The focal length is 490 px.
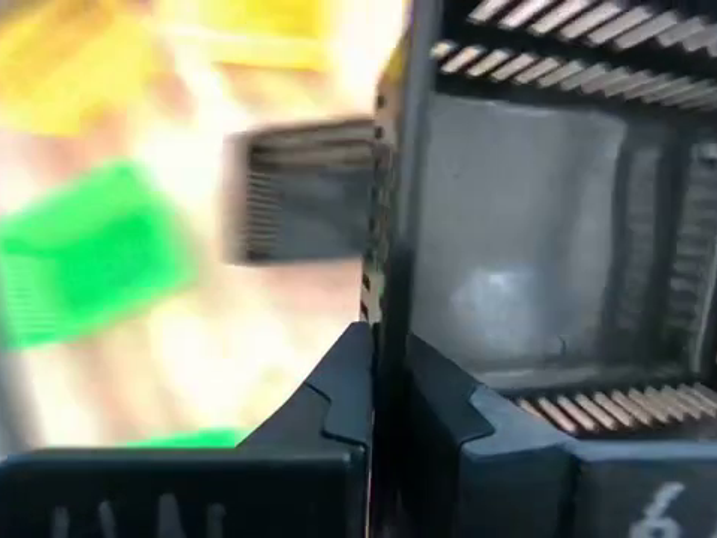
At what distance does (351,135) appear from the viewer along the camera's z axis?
406 mm

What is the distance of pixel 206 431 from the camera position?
0.40 m

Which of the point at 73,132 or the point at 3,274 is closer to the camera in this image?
the point at 3,274

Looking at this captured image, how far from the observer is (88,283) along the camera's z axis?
432 mm

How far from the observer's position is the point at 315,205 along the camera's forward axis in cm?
42.4

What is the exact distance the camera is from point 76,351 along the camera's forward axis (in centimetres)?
42.1

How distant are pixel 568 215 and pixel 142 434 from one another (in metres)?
0.37

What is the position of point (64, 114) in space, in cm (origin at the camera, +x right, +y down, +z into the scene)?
(-28.5, -15.0, 45.9)

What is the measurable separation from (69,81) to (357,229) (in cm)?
30.8

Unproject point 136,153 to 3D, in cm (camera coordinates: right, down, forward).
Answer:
(-21.1, -11.0, 45.5)

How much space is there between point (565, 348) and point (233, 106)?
367 millimetres

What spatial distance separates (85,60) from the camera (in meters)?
0.45

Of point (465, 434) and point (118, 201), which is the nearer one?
point (465, 434)

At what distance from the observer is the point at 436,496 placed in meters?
0.07

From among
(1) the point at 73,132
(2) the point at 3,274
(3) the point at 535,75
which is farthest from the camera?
(1) the point at 73,132

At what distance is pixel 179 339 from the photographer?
0.41 m

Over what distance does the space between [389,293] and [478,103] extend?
0.408 feet

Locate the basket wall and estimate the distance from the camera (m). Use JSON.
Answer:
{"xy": [566, 224], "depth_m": 0.205}
